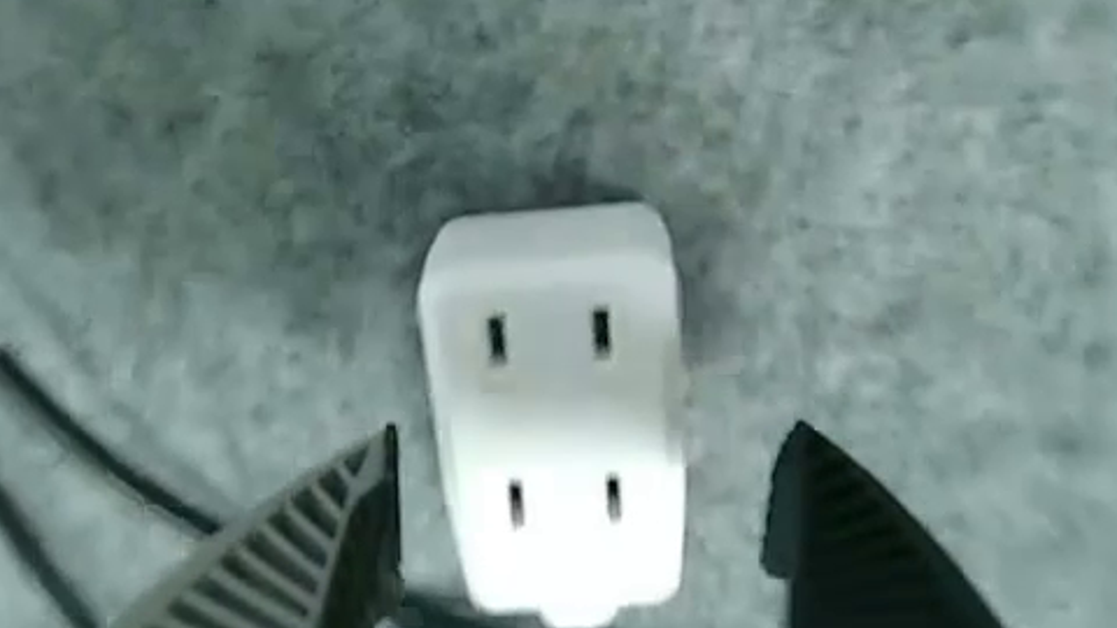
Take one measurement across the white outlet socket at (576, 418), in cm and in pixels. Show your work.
Actual size ≈ 2.8 cm
Edge pixels: (436, 430), (677, 410)
Size in pixels = √((677 − 436)² + (430 − 410)²) = 242 px
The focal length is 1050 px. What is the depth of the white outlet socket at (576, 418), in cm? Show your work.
Distance = focal length × actual size ÷ size in pixels = 1050 × 2.8 ÷ 242 = 12.1 cm
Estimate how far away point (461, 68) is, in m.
0.128
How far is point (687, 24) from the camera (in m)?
0.123
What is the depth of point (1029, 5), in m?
0.118
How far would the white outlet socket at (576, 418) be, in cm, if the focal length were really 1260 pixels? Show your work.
Distance = focal length × actual size ÷ size in pixels = 1260 × 2.8 ÷ 242 = 14.6 cm
